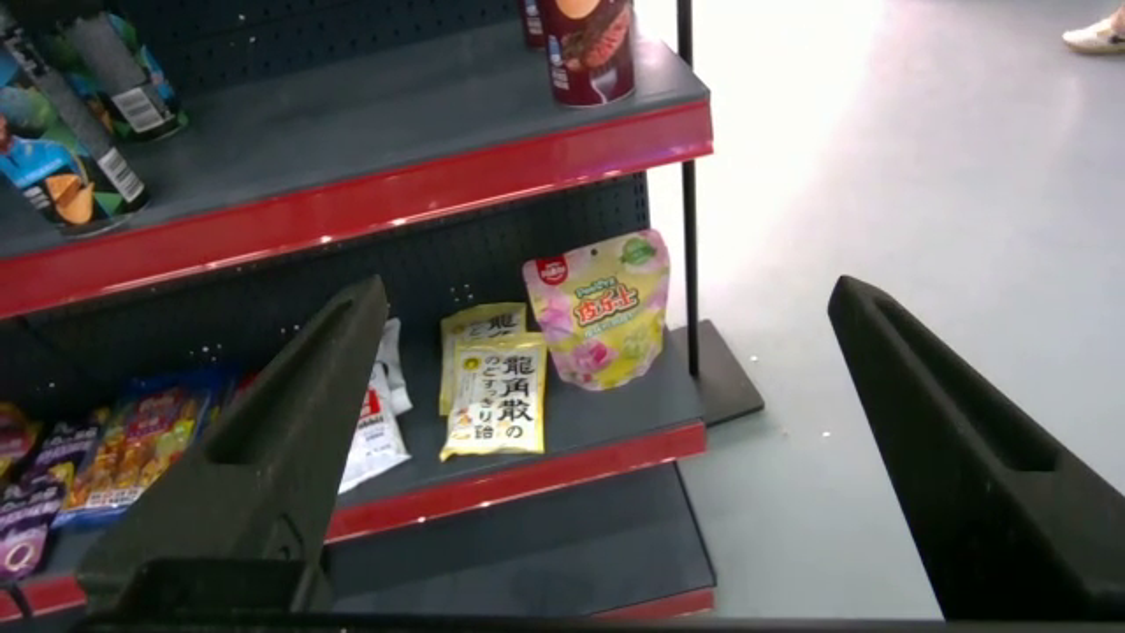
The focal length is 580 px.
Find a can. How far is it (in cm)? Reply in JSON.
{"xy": [587, 25], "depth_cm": 39.4}
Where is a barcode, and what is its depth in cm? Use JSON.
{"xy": [115, 167], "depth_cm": 41.1}
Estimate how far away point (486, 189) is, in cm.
42.5
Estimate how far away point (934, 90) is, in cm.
214.0
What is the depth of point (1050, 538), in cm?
6.8
